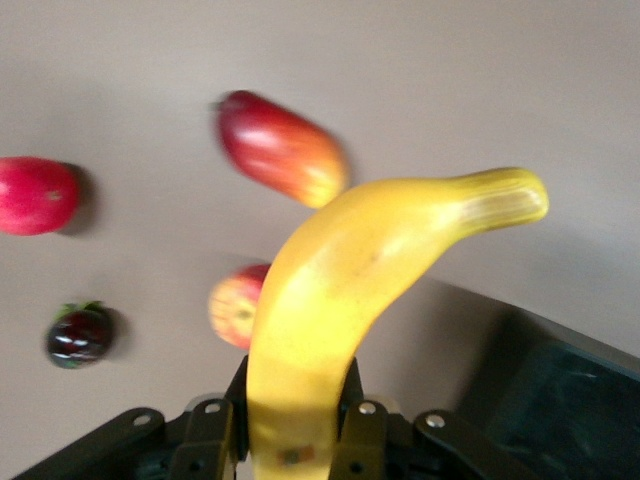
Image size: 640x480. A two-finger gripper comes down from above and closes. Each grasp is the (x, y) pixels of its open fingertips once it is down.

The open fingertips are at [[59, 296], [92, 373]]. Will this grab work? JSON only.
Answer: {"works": true}

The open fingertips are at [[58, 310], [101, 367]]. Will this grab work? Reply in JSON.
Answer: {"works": true}

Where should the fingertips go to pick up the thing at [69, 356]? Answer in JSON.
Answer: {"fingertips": [[67, 300], [108, 366]]}

